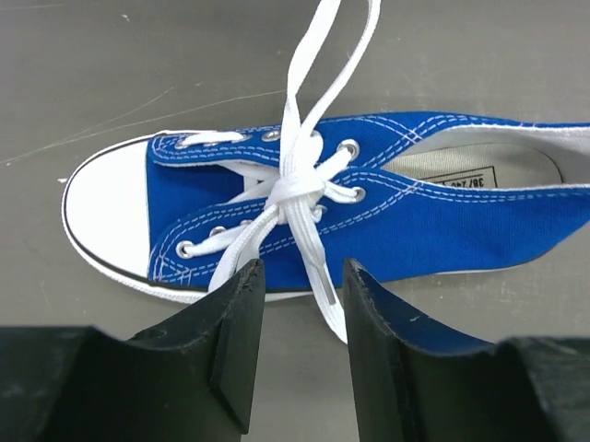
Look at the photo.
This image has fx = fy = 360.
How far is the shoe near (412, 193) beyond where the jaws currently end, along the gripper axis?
3.0cm.
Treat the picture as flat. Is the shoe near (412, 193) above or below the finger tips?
Above.
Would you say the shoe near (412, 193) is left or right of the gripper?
Right.
